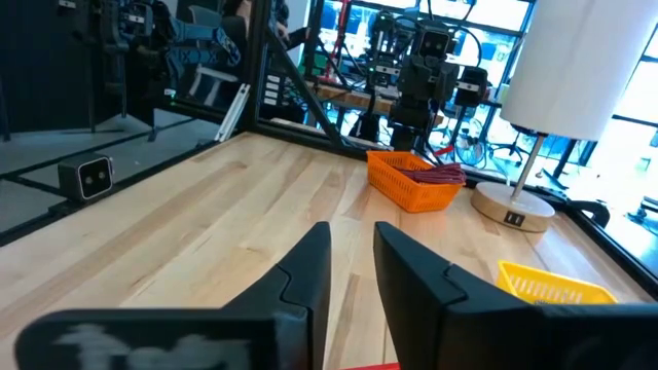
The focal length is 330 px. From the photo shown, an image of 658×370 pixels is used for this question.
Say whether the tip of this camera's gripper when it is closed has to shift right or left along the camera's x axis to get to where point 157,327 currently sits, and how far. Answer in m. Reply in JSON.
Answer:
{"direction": "left", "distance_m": 0.028}

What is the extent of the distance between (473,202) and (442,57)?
27.4 centimetres

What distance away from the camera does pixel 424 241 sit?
47.8cm

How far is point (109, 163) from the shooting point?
41.2cm

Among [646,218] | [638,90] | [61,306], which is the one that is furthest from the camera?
[638,90]

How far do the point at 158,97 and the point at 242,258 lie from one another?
2.139 feet

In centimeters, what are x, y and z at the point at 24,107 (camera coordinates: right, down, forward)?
(-215.5, -55.4, 235.1)

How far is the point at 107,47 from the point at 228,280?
758 millimetres

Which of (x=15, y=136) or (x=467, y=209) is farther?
(x=15, y=136)

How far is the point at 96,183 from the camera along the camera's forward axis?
1.302 feet

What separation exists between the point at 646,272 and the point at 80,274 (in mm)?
711

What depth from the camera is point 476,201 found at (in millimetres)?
627

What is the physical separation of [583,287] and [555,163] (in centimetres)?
527.1

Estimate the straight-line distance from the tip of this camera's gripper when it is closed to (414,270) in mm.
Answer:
35

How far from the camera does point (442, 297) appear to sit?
0.064 m

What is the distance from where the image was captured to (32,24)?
2.238 m

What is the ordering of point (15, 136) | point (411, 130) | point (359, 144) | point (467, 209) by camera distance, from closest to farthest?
1. point (467, 209)
2. point (411, 130)
3. point (359, 144)
4. point (15, 136)

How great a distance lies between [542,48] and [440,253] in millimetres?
349

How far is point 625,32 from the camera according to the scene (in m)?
0.451

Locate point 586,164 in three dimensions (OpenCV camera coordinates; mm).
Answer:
(3593, -282, 4581)

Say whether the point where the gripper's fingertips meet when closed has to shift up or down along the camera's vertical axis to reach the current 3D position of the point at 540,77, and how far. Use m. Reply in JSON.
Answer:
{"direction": "up", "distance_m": 0.185}

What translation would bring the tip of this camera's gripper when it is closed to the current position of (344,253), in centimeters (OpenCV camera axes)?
(1.1, 6.5, 30.0)

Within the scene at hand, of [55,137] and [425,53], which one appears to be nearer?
[425,53]

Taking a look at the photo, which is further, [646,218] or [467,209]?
[646,218]

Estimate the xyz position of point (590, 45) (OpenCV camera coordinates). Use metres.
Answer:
(0.370, -0.196, 0.464)

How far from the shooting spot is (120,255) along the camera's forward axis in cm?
33.0

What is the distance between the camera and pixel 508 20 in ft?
12.365
